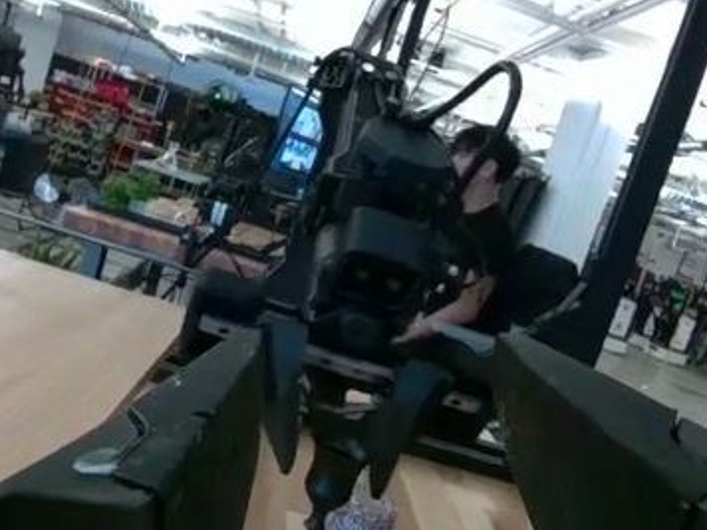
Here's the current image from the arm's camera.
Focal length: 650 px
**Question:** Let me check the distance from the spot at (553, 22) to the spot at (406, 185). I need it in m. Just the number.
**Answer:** 4.36

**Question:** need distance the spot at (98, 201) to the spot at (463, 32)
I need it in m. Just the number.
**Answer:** 3.26

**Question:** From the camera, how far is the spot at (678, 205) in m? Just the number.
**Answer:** 4.61

